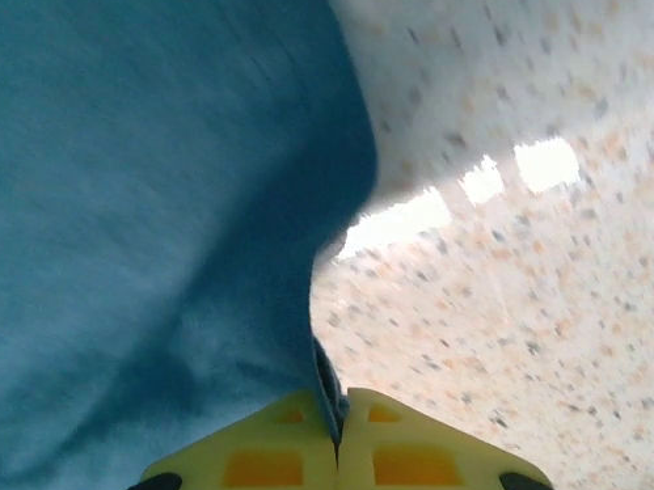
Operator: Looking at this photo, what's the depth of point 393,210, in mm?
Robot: 122 millimeters
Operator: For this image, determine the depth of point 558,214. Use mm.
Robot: 120 millimeters
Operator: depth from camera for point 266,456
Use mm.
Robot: 72 millimeters
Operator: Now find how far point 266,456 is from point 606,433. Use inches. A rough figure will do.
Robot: 5 inches
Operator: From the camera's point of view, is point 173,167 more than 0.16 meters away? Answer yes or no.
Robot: no
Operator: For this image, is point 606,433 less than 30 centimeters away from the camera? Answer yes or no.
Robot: yes
